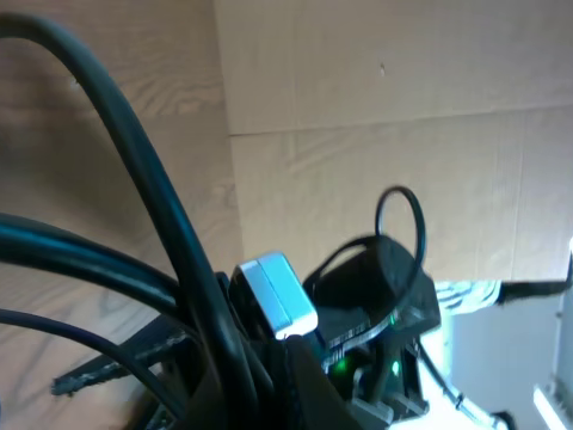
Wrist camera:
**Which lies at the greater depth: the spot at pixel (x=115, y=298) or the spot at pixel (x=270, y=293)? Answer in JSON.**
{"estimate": "spot at pixel (x=115, y=298)"}

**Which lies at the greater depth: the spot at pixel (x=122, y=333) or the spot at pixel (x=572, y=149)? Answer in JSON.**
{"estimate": "spot at pixel (x=572, y=149)"}

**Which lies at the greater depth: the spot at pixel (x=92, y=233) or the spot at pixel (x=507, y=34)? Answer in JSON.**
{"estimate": "spot at pixel (x=507, y=34)"}

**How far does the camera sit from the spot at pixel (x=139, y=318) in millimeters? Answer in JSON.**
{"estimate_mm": 522}

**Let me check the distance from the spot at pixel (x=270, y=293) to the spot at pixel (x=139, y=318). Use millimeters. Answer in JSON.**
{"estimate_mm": 414}

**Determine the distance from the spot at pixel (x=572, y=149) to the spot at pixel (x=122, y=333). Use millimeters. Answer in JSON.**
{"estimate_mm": 962}

